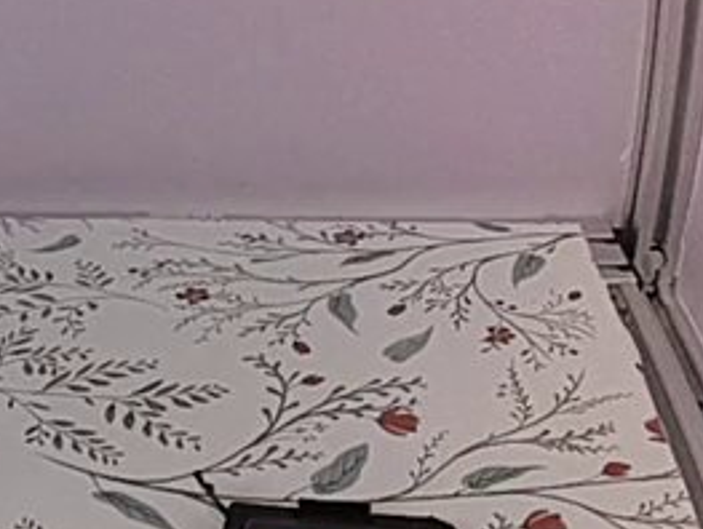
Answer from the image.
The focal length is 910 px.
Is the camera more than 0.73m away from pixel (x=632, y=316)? no
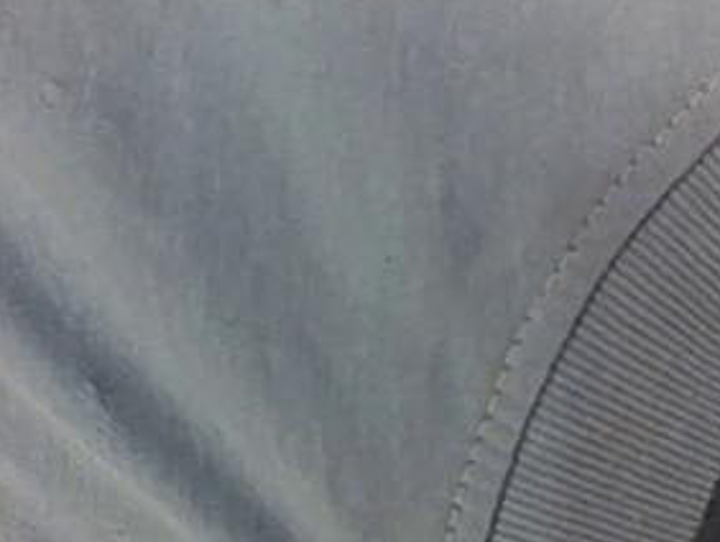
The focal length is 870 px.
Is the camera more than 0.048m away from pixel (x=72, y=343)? yes
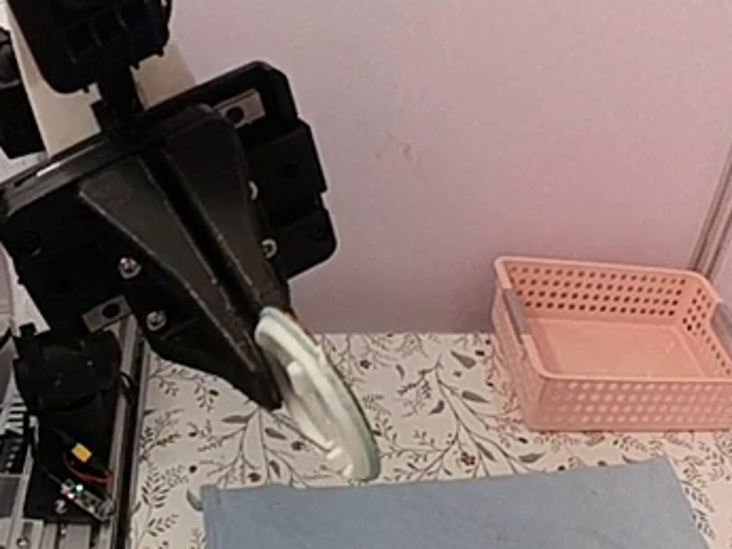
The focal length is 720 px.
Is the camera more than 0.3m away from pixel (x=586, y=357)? yes
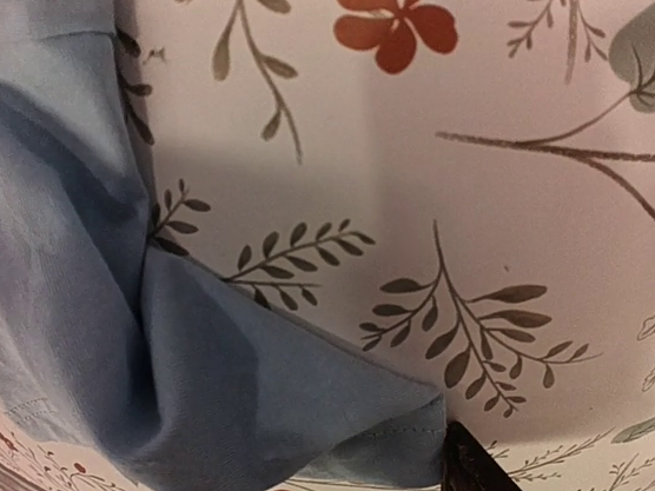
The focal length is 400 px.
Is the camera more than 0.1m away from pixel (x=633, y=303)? no
